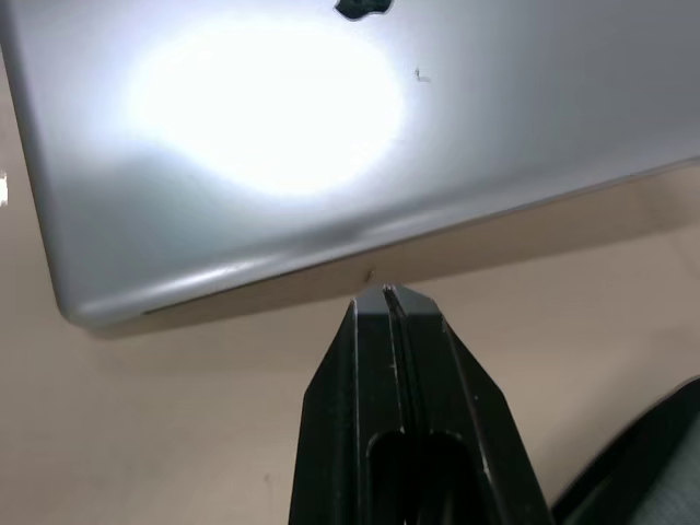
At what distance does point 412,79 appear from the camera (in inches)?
5.11

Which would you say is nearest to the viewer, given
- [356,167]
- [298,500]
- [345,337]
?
[298,500]

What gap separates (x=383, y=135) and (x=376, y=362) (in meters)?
0.080

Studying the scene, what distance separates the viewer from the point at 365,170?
0.420ft

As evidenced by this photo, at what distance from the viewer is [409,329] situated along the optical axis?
75 mm

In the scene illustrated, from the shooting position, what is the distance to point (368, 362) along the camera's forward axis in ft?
0.225

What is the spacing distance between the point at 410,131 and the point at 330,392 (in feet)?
0.288

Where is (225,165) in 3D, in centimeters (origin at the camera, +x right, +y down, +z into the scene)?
(-3.8, -2.8, 13.2)

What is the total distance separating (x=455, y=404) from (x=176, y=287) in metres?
0.103

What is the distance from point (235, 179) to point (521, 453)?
4.16 inches

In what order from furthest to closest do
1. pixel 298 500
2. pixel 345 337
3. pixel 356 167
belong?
pixel 356 167 > pixel 345 337 > pixel 298 500

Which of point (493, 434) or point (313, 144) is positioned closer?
point (493, 434)

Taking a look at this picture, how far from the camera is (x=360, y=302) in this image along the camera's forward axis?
84mm

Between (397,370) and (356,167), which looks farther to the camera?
(356,167)

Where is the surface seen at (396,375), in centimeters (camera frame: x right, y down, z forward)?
(0.7, 1.8, 6.7)

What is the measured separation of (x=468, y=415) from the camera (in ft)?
0.201

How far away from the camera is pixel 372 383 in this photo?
0.213ft

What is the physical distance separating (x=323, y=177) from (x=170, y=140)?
5.1cm

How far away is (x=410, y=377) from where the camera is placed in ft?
0.220

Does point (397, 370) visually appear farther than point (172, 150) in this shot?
No

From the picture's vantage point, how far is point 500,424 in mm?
61

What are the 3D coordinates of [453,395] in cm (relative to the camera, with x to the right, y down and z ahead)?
(1.6, 2.0, 6.4)
